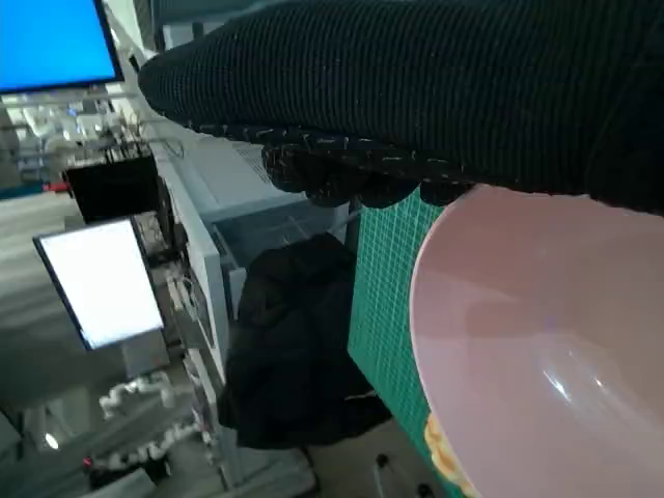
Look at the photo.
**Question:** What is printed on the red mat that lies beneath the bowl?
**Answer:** The mat is green, with a grid.

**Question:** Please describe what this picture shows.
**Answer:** The picture shows a sideways view of a cluttered indoor workspace, with a pink bowl on a gridded mat, a black ribbed fabric object in the foreground, and lit screens in the background.

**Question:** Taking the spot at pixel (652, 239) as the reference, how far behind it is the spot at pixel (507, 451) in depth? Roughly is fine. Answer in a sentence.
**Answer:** The range offset of the spot at pixel (507, 451) beyond the spot at pixel (652, 239) is 5 centimetres.

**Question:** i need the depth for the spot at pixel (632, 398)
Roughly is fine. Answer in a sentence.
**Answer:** The spot at pixel (632, 398) appears at a camera distance of 16 centimetres.

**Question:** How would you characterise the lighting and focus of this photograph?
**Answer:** The scene is dimly lit, with bright screens and a somewhat blurred background.

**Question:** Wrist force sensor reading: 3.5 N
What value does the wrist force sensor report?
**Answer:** The wrist force sensor reports 3.5 N.

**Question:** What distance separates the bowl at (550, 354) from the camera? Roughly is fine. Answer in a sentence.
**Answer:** The estimated depth of the bowl at (550, 354) from the camera is 18 centimetres.

